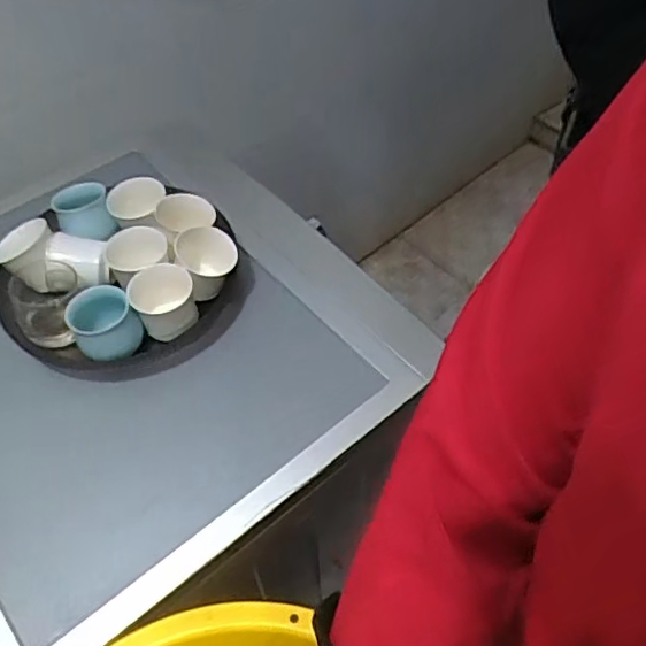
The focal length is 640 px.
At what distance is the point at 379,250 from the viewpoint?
2118 millimetres

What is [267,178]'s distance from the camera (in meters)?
1.45

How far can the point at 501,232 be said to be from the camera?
6.863ft

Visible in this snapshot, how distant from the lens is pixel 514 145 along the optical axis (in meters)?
2.31

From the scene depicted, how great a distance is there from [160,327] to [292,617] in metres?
0.33

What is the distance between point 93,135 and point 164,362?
0.51 metres

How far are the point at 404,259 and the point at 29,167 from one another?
4.151 ft

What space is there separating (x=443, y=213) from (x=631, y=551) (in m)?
2.05

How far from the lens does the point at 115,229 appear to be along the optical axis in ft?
2.51

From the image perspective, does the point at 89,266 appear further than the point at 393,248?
No

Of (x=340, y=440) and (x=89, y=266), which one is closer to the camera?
(x=340, y=440)

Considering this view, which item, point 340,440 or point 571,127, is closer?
point 340,440

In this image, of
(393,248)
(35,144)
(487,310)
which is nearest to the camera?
(487,310)

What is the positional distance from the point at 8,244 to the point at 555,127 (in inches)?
85.06

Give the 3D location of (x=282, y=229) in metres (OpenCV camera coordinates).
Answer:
(-0.055, -0.125, 0.860)

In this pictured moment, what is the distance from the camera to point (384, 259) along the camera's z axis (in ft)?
6.92

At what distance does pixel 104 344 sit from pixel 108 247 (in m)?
0.14

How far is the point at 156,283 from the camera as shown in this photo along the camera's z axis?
0.72 meters

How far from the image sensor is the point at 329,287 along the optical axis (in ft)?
2.48

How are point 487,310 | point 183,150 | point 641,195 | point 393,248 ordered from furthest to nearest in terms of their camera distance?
point 393,248
point 183,150
point 487,310
point 641,195

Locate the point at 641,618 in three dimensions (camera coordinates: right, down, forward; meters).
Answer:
(0.111, 0.103, 0.225)

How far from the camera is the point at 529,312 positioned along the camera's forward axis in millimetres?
262

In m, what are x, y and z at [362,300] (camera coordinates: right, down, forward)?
(0.046, -0.026, 0.749)
